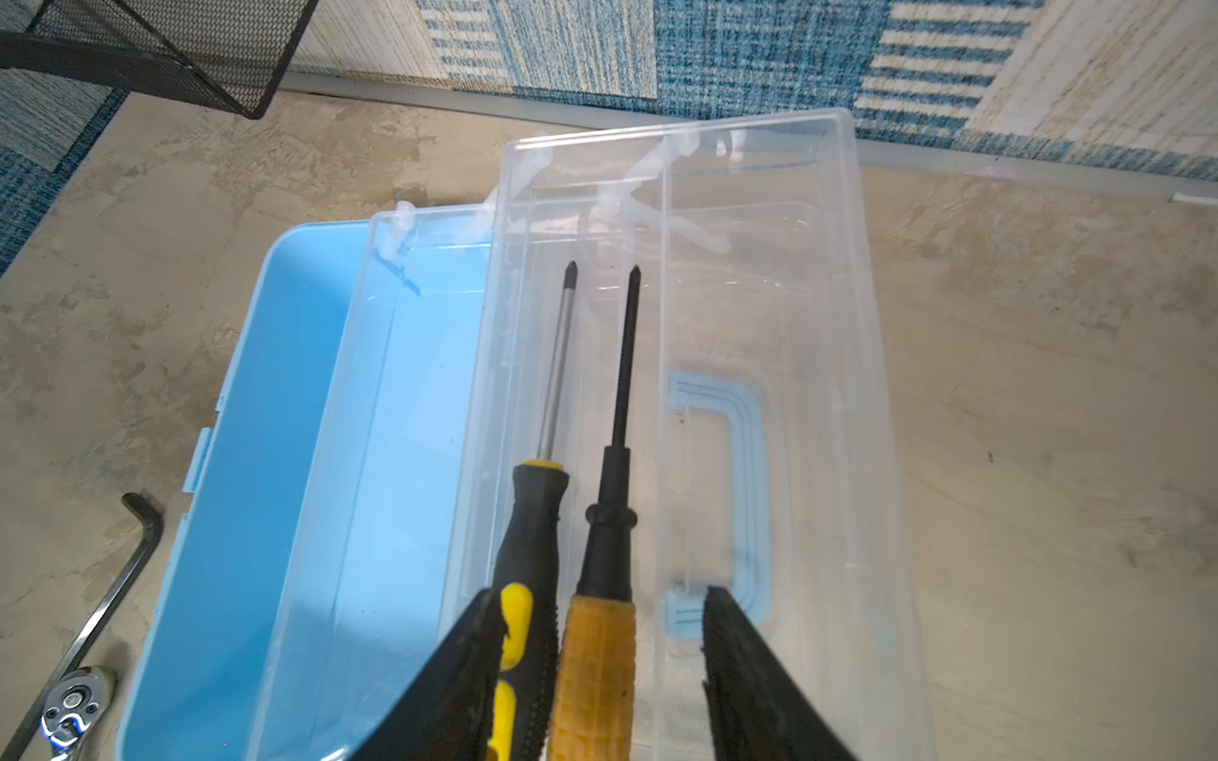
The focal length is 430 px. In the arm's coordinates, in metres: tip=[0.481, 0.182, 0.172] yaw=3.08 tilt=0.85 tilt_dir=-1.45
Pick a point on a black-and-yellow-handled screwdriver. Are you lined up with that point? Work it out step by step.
Black-and-yellow-handled screwdriver: pixel (536, 520)
Where the gripper would land if lowered vertically: (617, 605)
Error right in the picture: about -0.024 m
Error up in the picture: about 0.022 m
Picture right, in the arm's axes = (cos(yaw), sin(yaw)) = (cos(3.08), sin(3.08)) = (-0.998, 0.062)
Picture up, in the arm's axes = (-sin(yaw), cos(yaw)) = (-0.062, -0.998)
Move = error right * picture right + error up * picture up = -0.024 * (-0.998, 0.062) + 0.022 * (-0.062, -0.998) = (0.023, -0.023) m
Goal = tip + move = (0.481, 0.182) + (0.023, -0.023) = (0.504, 0.159) m
Length of the move = sqrt(0.023^2 + (-0.023)^2) = 0.033 m
Lined up (within 0.02 m)? 0.033 >= 0.02, so no
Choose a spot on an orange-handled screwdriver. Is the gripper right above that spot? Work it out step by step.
Orange-handled screwdriver: pixel (604, 526)
Where the gripper would land if lowered vertically: (617, 605)
Error right in the picture: about -0.004 m
Error up in the picture: about 0.020 m
Picture right, in the arm's axes = (cos(yaw), sin(yaw)) = (cos(3.08), sin(3.08)) = (-0.998, 0.062)
Picture up, in the arm's axes = (-sin(yaw), cos(yaw)) = (-0.062, -0.998)
Move = error right * picture right + error up * picture up = -0.004 * (-0.998, 0.062) + 0.020 * (-0.062, -0.998) = (0.003, -0.020) m
Goal = tip + move = (0.481, 0.182) + (0.003, -0.020) = (0.484, 0.162) m
Length of the move = sqrt(0.003^2 + (-0.020)^2) = 0.02022 m
Lined up (within 0.02 m)? 0.02022 >= 0.02, so no
